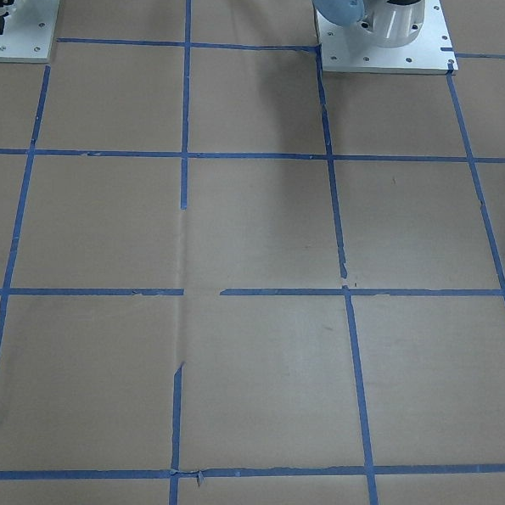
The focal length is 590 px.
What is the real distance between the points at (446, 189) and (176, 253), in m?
0.447
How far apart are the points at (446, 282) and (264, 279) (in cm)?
27.1
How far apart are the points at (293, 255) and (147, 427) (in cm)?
31.9
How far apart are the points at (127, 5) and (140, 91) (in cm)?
21.9
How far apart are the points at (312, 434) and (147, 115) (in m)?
0.567
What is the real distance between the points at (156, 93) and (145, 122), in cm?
6.5
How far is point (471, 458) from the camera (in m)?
0.760
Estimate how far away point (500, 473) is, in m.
0.750
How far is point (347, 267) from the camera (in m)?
0.882
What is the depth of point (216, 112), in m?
1.020
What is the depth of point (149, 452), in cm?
74.4
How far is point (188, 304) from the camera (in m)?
0.842
